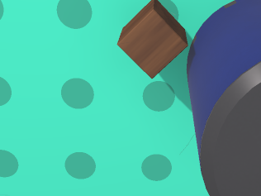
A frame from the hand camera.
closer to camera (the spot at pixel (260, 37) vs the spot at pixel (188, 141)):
the spot at pixel (260, 37)
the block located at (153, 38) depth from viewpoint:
22.2 centimetres
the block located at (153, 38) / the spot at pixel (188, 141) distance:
7.8 centimetres
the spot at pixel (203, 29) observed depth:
23.9 centimetres
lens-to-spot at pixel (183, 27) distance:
25.5 centimetres
